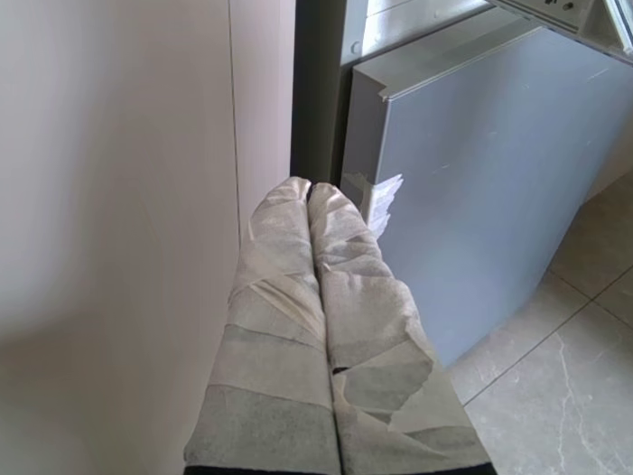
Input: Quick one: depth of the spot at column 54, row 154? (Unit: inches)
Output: 16.0 inches.
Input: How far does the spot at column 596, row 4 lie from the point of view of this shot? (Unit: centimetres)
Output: 42.5 centimetres.
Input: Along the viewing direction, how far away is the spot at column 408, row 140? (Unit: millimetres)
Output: 566 millimetres.
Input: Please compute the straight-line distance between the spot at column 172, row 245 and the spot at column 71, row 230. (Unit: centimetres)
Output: 11.1 centimetres.
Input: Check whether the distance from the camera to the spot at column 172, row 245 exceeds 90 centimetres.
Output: No.
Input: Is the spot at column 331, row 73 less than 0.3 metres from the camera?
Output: No.
